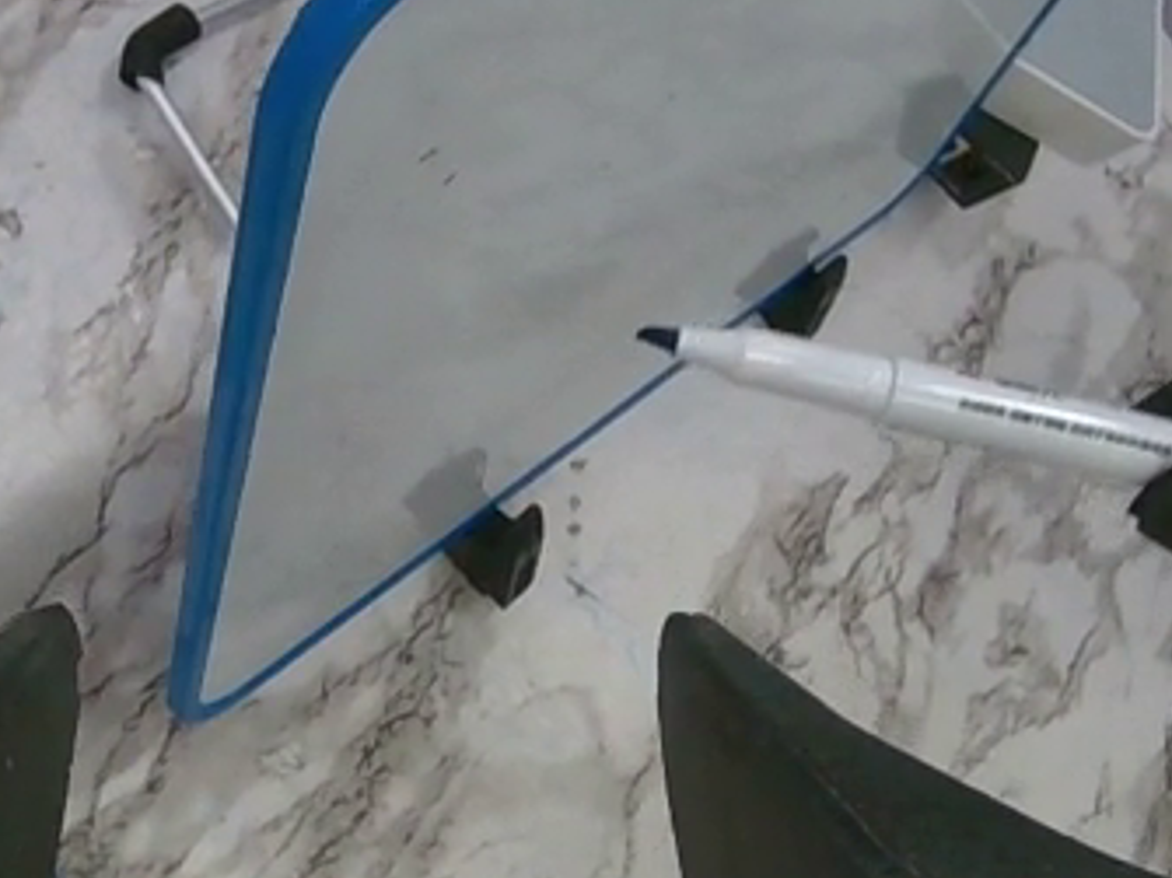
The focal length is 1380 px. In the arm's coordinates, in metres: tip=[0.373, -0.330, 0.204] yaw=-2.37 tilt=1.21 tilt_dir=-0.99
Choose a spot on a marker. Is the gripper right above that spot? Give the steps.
Marker: pixel (1121, 445)
Where the gripper would land: (30, 770)
Gap right in the image ≈ 0.103 m
Gap up in the image ≈ 0.031 m
Image right, in the arm's axes = (cos(yaw), sin(yaw)) = (cos(-2.37), sin(-2.37)) = (-0.717, -0.697)
Image up, in the arm's axes = (-sin(yaw), cos(yaw)) = (0.697, -0.717)
Move = gap right × image right + gap up × image up = 0.103 × (-0.717, -0.697) + 0.031 × (0.697, -0.717) = (-0.052, -0.094) m
New position = tip + move = (0.373, -0.330) + (-0.052, -0.094) = (0.321, -0.424) m
Distance to move = √((-0.052)² + (-0.094)²) = 0.107 m
Lined up (within 0.02 m)? 0.107 ≥ 0.02, so no
